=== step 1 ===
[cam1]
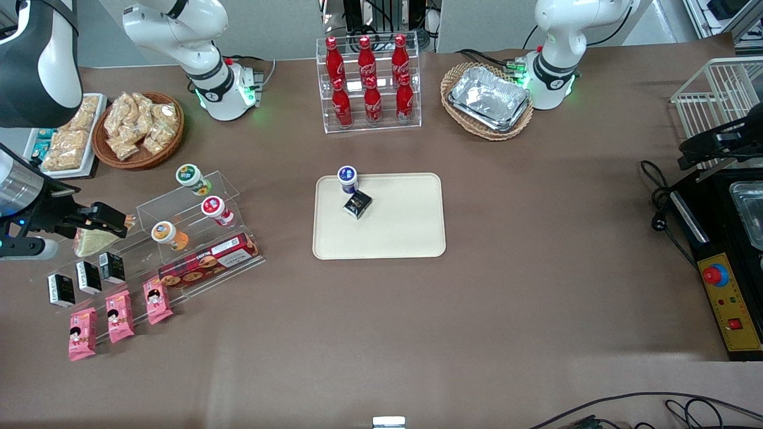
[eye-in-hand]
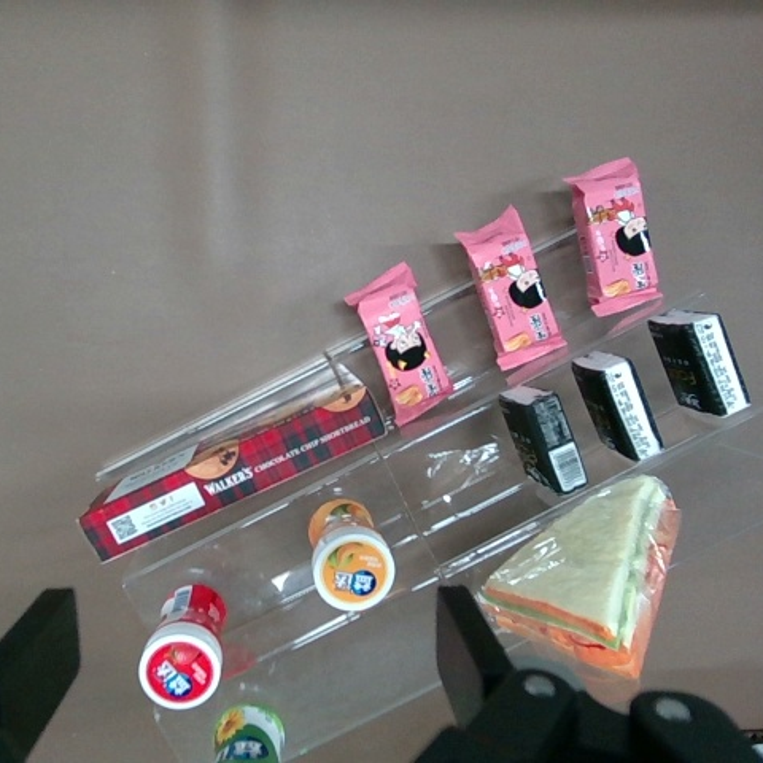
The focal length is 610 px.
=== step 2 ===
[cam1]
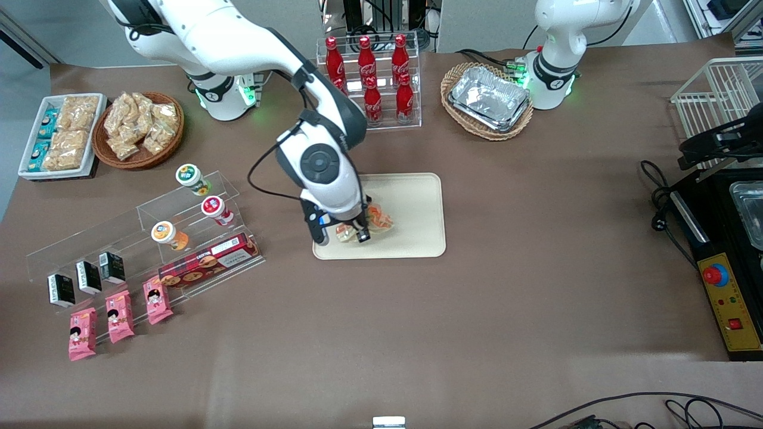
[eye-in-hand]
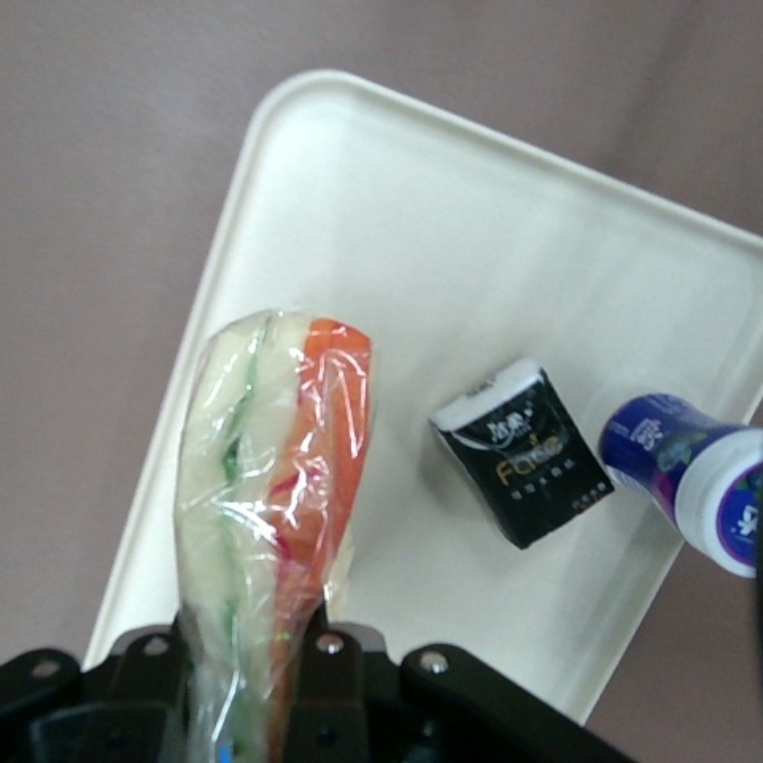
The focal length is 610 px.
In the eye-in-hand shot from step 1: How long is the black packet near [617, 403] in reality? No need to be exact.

85 mm

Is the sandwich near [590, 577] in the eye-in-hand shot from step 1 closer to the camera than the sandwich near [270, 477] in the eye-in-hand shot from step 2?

no

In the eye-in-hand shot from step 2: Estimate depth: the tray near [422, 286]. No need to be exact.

281 mm

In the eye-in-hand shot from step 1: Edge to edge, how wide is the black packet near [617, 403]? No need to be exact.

43 mm

